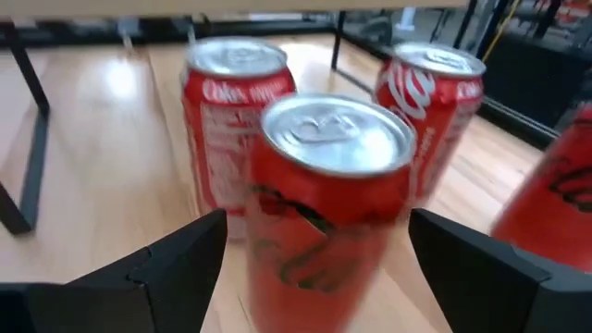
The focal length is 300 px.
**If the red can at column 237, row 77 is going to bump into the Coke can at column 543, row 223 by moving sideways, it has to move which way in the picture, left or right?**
right

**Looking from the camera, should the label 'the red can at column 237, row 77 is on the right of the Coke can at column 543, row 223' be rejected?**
yes

